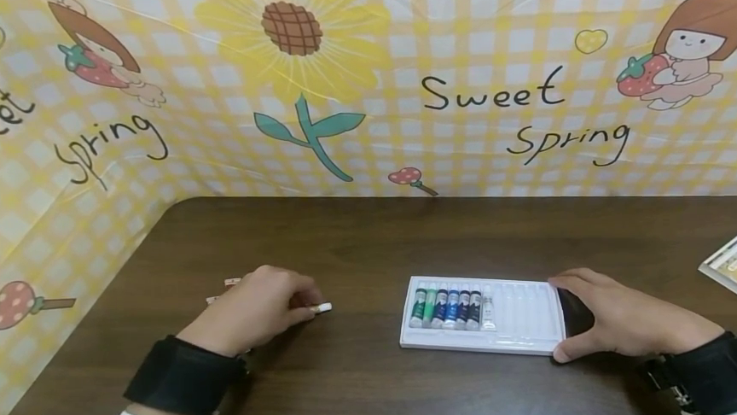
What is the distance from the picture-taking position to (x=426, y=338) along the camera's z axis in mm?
453

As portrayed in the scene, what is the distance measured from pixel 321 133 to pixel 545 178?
1.065ft

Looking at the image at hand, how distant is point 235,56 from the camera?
0.456 m

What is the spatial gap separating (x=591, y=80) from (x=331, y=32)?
280mm

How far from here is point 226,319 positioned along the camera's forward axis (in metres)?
0.412

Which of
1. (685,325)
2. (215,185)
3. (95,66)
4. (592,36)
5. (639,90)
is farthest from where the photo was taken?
(215,185)

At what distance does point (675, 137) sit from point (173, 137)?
2.195 feet

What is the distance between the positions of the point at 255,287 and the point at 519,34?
14.91 inches

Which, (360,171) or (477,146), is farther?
(360,171)

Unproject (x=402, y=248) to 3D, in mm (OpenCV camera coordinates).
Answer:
(49, 63, 576)

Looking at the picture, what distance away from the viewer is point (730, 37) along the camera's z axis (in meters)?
0.362

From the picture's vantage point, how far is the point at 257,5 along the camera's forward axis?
399mm

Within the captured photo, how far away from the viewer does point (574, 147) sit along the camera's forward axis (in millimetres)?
514

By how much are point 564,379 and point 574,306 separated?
9.9cm

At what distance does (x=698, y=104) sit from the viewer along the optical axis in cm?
43.0

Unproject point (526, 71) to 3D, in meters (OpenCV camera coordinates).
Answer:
(0.166, -0.160, 0.414)

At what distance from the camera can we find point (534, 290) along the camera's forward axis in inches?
18.95

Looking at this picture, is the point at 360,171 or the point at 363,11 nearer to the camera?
the point at 363,11

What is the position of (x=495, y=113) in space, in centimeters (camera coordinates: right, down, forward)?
(14.8, -12.2, 46.4)

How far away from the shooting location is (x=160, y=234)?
2.227ft

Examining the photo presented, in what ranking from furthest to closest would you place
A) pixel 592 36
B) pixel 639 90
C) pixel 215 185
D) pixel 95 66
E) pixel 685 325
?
1. pixel 215 185
2. pixel 95 66
3. pixel 639 90
4. pixel 592 36
5. pixel 685 325

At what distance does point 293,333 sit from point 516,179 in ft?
1.223
